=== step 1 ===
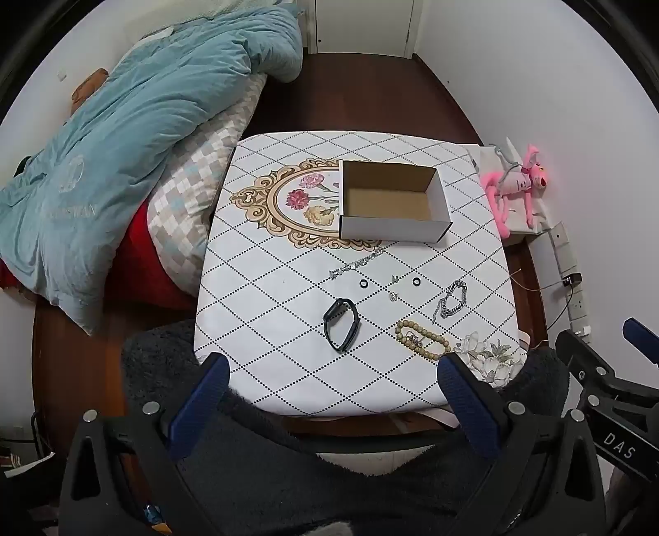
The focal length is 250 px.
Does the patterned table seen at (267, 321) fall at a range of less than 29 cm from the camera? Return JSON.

{"estimate": false}

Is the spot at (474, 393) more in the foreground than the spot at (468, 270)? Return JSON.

{"estimate": true}

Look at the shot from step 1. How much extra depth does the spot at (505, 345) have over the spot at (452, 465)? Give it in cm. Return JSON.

{"estimate_cm": 10.5}

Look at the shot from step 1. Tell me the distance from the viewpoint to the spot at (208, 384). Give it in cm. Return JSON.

{"estimate_cm": 8.5}

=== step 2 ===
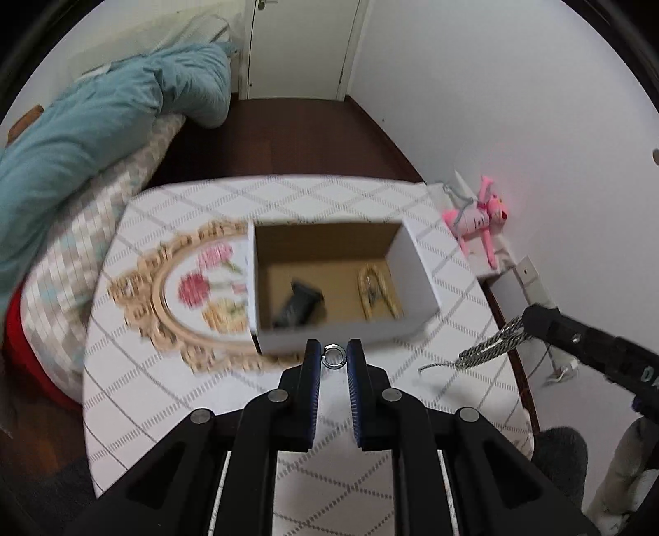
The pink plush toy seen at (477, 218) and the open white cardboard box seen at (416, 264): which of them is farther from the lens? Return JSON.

{"estimate": "pink plush toy"}

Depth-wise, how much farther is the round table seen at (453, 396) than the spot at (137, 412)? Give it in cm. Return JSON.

{"estimate_cm": 7.6}

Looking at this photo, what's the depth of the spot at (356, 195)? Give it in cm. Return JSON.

{"estimate_cm": 41.1}

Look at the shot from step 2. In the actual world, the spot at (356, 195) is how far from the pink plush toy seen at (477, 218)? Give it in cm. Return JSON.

{"estimate_cm": 56.5}

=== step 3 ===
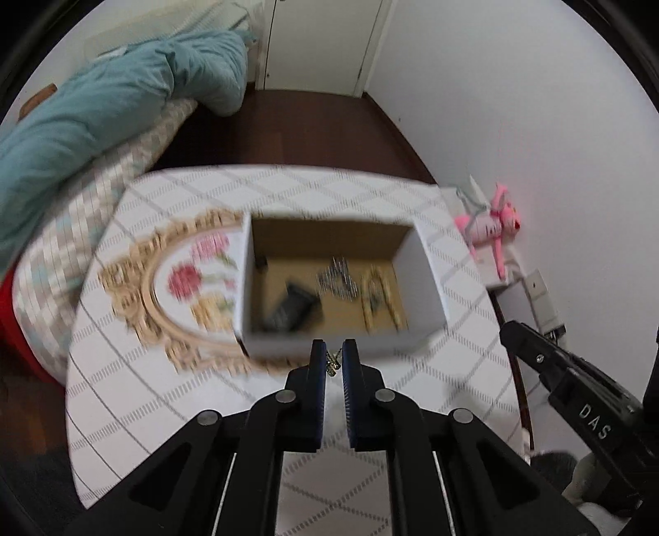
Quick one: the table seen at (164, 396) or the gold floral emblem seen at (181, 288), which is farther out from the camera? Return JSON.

{"estimate": "gold floral emblem"}

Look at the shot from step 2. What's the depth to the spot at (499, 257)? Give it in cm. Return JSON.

{"estimate_cm": 76.2}

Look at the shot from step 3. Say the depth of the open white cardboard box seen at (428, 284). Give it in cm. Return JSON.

{"estimate_cm": 23.7}

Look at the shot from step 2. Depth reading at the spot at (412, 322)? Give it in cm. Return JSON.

{"estimate_cm": 23.9}

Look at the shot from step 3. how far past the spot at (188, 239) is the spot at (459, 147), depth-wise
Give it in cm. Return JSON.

{"estimate_cm": 63.5}

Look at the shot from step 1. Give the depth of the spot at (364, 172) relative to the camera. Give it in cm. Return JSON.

{"estimate_cm": 42.0}

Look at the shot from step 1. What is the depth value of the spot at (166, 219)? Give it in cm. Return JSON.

{"estimate_cm": 40.1}

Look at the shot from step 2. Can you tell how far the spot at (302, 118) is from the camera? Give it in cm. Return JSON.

{"estimate_cm": 152.3}

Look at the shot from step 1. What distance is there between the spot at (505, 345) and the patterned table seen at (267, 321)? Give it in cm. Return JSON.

{"estimate_cm": 40.9}

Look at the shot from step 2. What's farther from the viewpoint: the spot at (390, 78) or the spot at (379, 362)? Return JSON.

{"estimate": "spot at (390, 78)"}

